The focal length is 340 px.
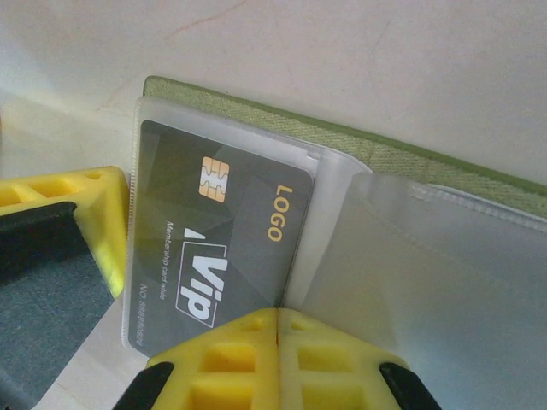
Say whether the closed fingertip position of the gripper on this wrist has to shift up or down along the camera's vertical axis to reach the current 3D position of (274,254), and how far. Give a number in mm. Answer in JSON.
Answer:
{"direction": "up", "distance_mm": 20}

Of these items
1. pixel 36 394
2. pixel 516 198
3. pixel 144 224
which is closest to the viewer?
pixel 516 198

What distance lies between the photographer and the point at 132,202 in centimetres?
11.1

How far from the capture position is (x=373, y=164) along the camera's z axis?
0.250 feet

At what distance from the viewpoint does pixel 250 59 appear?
0.09 m

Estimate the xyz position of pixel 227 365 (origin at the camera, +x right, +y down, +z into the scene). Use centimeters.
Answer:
(-1.0, 3.5, 7.4)

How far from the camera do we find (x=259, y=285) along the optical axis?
0.317 feet

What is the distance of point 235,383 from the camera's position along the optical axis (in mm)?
59

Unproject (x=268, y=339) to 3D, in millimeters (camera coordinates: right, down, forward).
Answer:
(-1, 29, 73)

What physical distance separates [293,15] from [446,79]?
37 mm

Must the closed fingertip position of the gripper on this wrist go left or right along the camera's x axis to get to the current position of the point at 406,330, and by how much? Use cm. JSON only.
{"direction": "right", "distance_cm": 3.1}

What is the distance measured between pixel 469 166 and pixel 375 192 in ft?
0.06

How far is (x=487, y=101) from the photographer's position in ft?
0.21

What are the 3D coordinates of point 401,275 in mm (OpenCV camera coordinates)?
(30, 17, 79)

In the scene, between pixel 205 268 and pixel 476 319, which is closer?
pixel 476 319

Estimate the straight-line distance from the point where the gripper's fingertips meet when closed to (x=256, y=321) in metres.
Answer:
0.01

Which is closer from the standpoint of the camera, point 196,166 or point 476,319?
point 476,319

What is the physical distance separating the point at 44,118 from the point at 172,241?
8.6 centimetres

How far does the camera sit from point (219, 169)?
0.09 metres

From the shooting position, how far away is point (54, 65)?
0.422 ft

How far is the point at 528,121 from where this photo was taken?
0.06 metres

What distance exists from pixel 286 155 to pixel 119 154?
69 mm

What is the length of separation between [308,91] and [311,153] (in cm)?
1.5

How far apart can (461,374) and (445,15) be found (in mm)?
77

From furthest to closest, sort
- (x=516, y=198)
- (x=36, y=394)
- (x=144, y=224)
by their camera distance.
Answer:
(x=144, y=224)
(x=36, y=394)
(x=516, y=198)

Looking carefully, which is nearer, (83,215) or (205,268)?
(83,215)

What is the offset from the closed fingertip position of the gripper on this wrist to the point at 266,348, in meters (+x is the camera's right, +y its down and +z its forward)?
(-0.003, -0.004, -0.024)
